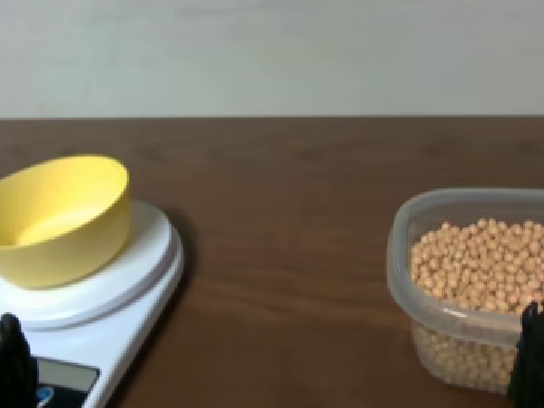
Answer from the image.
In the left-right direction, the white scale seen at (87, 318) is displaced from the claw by 114 mm to the left.
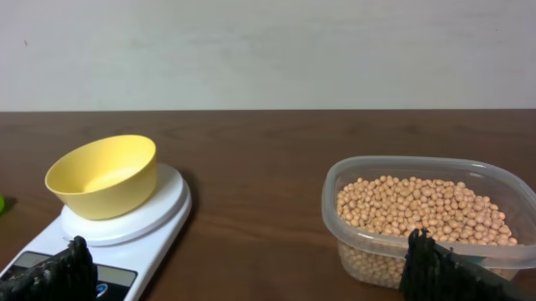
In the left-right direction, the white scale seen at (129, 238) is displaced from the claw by 113 mm to the left.
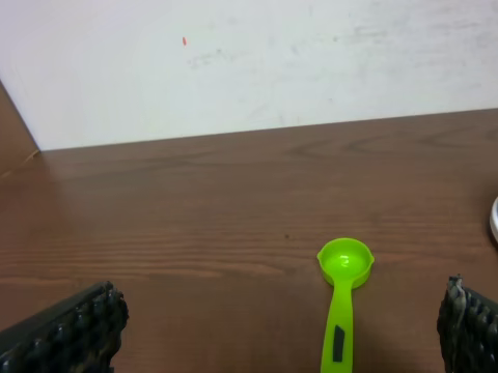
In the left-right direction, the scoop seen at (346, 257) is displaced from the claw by 55 mm to the right.
